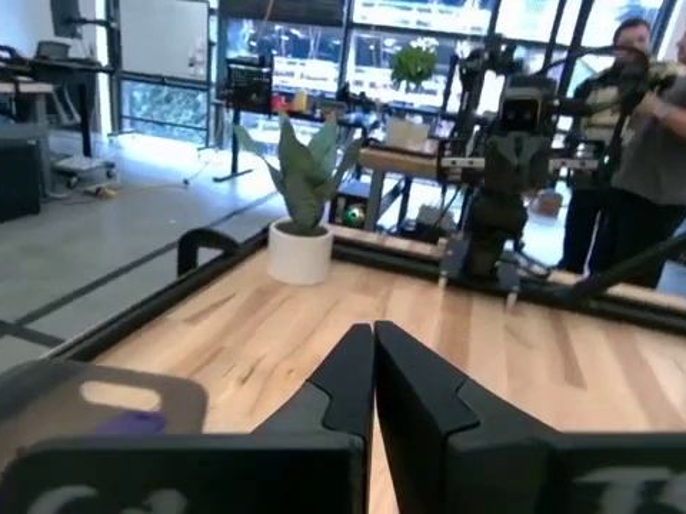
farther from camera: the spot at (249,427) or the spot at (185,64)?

spot at (185,64)

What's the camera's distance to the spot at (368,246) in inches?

34.4

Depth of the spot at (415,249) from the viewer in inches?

36.7

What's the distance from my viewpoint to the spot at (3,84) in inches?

117.9

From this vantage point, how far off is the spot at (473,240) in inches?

29.2

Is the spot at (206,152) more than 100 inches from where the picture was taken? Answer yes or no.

Yes.

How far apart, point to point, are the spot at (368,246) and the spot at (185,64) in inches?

170.6

